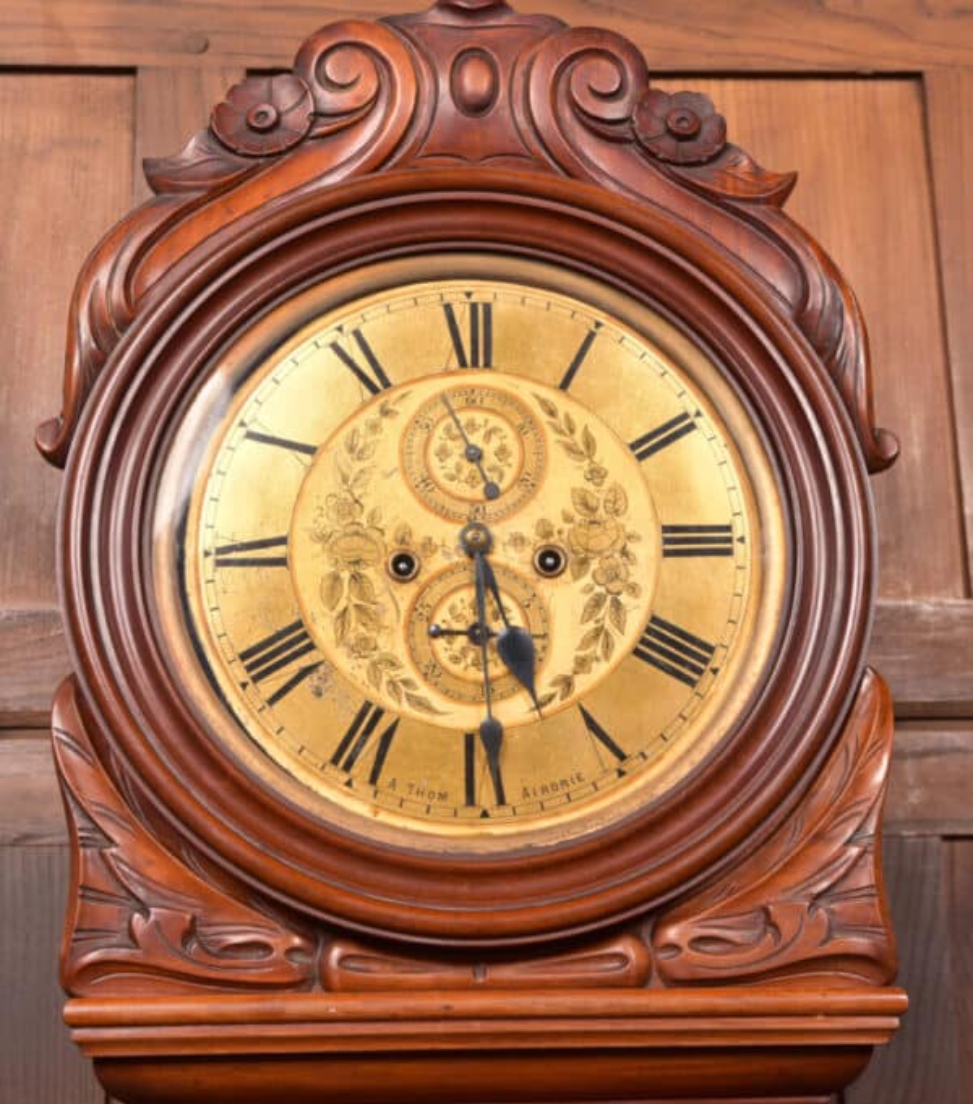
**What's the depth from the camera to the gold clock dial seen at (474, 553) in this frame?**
About 138.6 centimeters.

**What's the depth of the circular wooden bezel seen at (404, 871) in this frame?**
About 132.7 centimeters.

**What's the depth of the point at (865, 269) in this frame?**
About 166.2 centimeters.

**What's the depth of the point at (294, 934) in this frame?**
About 132.4 centimeters.

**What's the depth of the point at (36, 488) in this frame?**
About 159.4 centimeters.

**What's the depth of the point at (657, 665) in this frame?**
About 137.8 centimeters.

